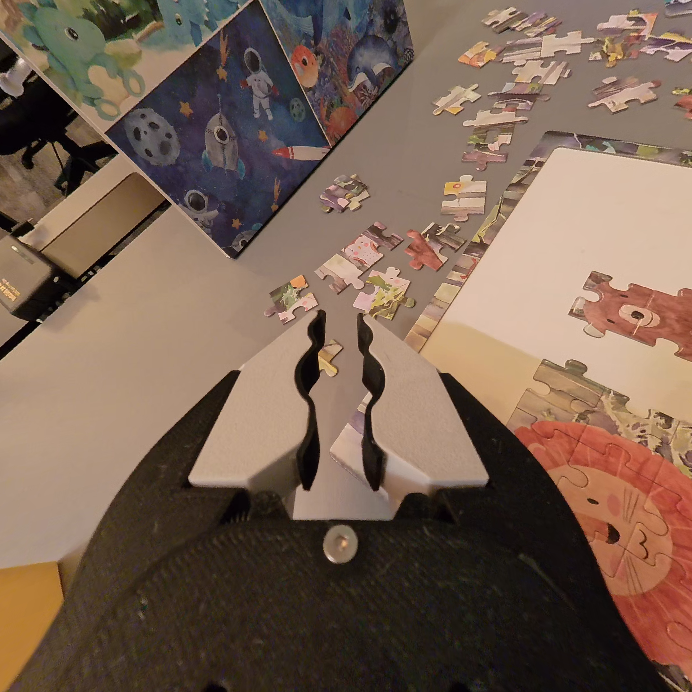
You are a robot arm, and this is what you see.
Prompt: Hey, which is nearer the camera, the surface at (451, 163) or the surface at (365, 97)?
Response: The surface at (451, 163).

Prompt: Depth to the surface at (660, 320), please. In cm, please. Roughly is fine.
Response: 16 centimetres.

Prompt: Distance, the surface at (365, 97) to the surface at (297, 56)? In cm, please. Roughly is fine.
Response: 8 centimetres.

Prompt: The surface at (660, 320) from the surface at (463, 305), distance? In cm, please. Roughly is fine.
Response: 10 centimetres.

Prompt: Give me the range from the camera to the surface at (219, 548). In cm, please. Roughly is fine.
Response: 5 centimetres.

